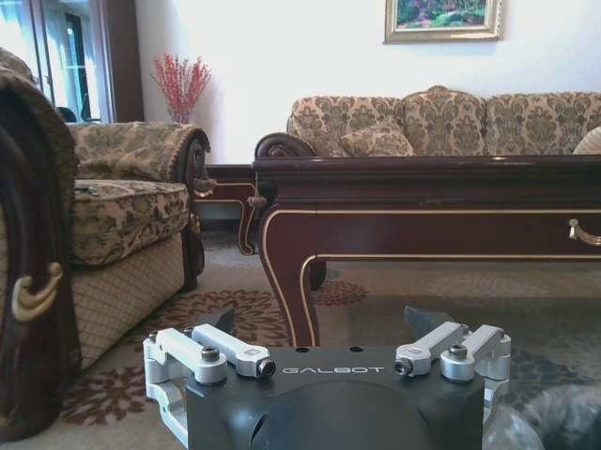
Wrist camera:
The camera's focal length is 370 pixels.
Find the distance between the spot at (20, 325) and the camera. Use a full sentence.
The spot at (20, 325) is at a depth of 0.66 meters.
Could you figure out which of the spot at (195, 42) and the spot at (516, 111) is farther away? Use a full sentence.
Between the spot at (195, 42) and the spot at (516, 111), the more distant from the lens is the spot at (195, 42).
ok so the spot at (111, 333) and the spot at (19, 264), which one is further away from the camera in this shot
Use a full sentence.
When the spot at (111, 333) and the spot at (19, 264) are compared by camera distance, the farther is the spot at (111, 333).
Compute the depth of the spot at (369, 52) in camera coordinates. Use a full sentence.
The spot at (369, 52) appears at a camera distance of 2.68 meters.
how far the spot at (516, 111) from the spot at (392, 98)
Use a full sentence.
The spot at (516, 111) and the spot at (392, 98) are 0.80 meters apart.
What's the range from the camera to the spot at (392, 98)? Use a full sentence.
Measured from the camera, the spot at (392, 98) is 2.50 meters away.
How far do you reckon the spot at (19, 264) is from the spot at (195, 42)? Use a full sentence.
The spot at (19, 264) and the spot at (195, 42) sit about 2.57 meters from each other.
